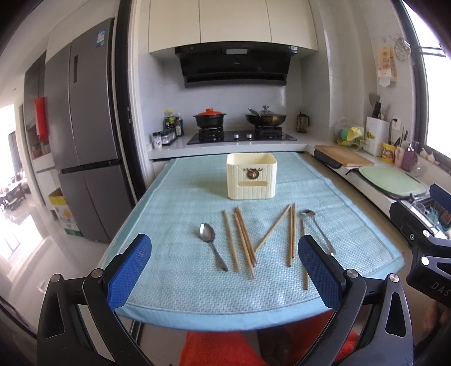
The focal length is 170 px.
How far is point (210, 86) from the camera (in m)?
1.373
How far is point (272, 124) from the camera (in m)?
1.182
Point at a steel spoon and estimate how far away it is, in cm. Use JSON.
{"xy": [205, 230], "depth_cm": 42.7}
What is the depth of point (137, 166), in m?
1.011
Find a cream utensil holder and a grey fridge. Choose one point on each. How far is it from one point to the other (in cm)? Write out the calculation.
Cream utensil holder: pixel (251, 172), depth: about 53.7 cm
Grey fridge: pixel (83, 137), depth: about 91.5 cm
Difference across the image: about 113.4 cm
Depth difference = 91.5 - 53.7 = 37.8 cm
Distance = sqrt(difference across the image^2 + depth difference^2) = sqrt(113.4^2 + 37.8^2) = 119.5 cm
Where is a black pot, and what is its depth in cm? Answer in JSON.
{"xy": [210, 118], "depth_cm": 118.9}
